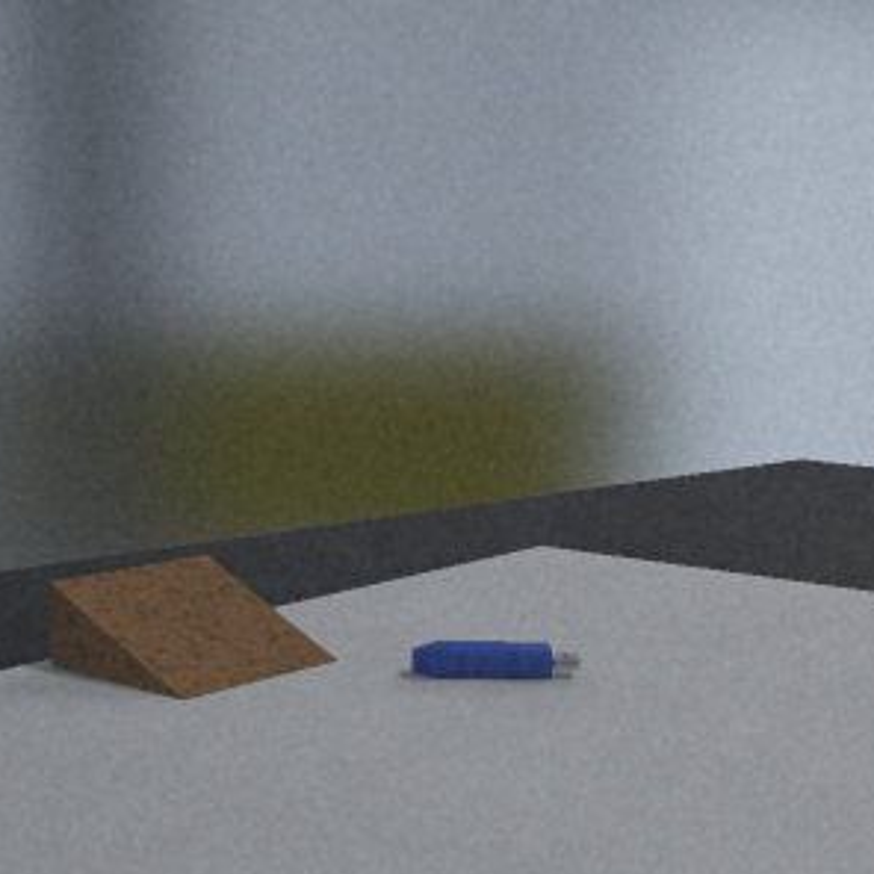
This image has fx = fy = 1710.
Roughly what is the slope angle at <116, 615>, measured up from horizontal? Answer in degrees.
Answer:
About 24 deg
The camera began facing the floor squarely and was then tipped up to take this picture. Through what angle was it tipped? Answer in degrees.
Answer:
About 84 deg
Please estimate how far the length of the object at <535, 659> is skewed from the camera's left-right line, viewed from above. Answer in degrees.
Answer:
About 1 deg
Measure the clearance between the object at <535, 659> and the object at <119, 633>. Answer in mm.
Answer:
About 21 mm
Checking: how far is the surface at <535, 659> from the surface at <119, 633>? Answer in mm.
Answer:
About 100 mm
